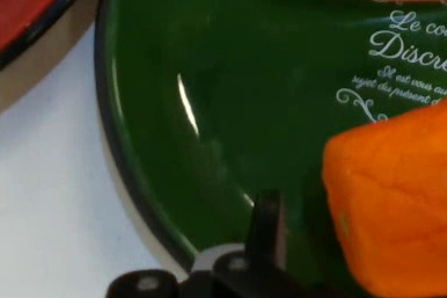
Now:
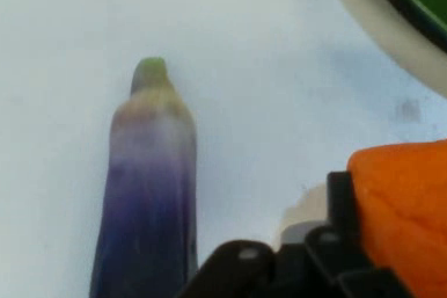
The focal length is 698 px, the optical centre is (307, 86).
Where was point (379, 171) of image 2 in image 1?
moved
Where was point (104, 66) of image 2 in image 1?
out of view
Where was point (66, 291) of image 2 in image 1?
out of view
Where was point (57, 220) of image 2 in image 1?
out of view
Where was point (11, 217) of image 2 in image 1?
out of view
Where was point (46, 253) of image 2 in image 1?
out of view
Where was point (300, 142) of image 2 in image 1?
out of view
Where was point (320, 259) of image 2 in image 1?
on the gripper
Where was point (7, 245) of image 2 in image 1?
out of view
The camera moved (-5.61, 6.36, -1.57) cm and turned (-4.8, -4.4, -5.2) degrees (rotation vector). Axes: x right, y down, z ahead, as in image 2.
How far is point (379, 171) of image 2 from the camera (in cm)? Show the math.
In image 1: it moved, so can't triangulate
Estimated depth ≈ 16.4 cm
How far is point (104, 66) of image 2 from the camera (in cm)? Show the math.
In image 1: out of view, so can't triangulate
Estimated depth ≈ 27.5 cm
